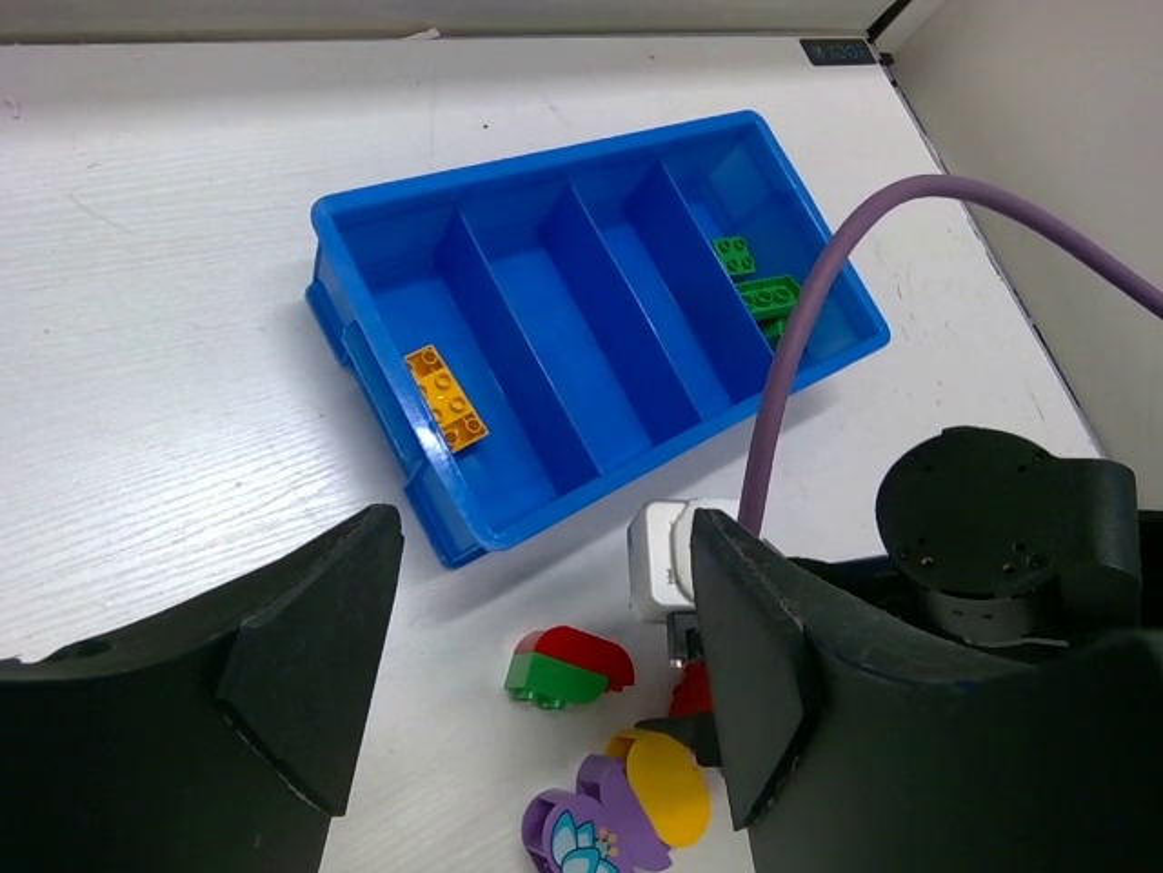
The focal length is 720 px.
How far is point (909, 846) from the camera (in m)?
0.060
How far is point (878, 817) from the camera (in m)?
0.063
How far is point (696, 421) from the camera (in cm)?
44.6
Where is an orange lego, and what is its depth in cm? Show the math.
Location: (455, 413)
Endpoints: (421, 350), (470, 443)
Apparent size = √((470 - 421)² + (443 - 350)²) = 105 px
Actual size ≈ 6.3 cm
Distance = focal length · actual size / apparent size = 720 · 6.3 / 105 = 43.2 cm
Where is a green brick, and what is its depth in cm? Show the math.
Location: (542, 681)
Endpoints: (510, 670), (594, 699)
Apparent size = √((594 - 510)² + (699 - 670)²) = 89 px
Actual size ≈ 4.9 cm
Distance = focal length · actual size / apparent size = 720 · 4.9 / 89 = 39.6 cm
